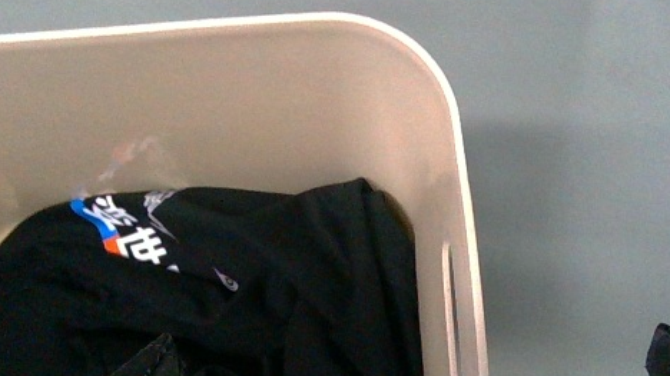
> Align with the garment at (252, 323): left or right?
Left
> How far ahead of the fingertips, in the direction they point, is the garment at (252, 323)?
0.215 m
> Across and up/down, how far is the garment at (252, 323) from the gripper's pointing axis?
Left: 0.075 m, down: 0.180 m
